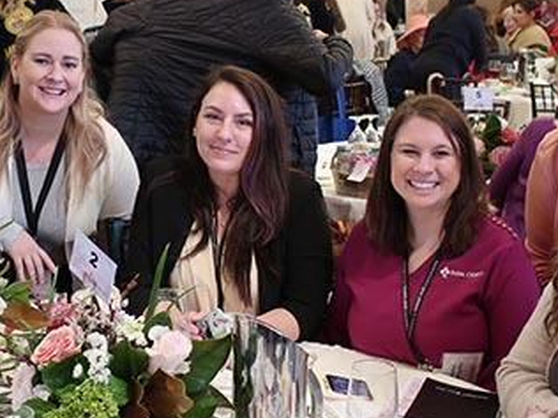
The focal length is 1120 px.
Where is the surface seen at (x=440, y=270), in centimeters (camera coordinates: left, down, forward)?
(-37, 14, 263)

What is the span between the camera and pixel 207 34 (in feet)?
12.4

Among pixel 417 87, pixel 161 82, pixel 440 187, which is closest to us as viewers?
pixel 440 187

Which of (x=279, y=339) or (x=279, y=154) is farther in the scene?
(x=279, y=154)

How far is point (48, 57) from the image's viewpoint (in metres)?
3.00

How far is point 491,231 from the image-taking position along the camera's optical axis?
2663 mm

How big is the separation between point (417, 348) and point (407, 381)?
31 centimetres

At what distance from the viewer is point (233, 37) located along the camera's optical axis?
3.79 meters

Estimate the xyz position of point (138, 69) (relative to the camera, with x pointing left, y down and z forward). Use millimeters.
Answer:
(490, -487, 3874)

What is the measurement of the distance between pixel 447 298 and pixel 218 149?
68 cm

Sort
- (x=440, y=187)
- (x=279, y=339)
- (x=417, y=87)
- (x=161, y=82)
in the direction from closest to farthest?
(x=279, y=339) → (x=440, y=187) → (x=161, y=82) → (x=417, y=87)

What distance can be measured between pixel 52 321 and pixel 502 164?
2.34 meters

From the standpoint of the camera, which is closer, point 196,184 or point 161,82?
point 196,184

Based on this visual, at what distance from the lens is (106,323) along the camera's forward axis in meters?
1.68

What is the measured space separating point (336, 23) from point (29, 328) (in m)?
5.10

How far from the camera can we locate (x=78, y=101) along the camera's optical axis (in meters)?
3.14

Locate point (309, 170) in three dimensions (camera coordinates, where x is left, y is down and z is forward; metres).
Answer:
(-0.11, -0.14, 4.07)

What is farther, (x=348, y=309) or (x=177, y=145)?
(x=177, y=145)

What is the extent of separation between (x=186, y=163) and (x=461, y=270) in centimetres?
78

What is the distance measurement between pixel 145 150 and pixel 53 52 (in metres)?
0.92

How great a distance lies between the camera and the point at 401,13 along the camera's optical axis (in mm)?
13544

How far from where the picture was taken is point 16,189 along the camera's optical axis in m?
3.09

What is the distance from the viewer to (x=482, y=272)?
8.58 feet
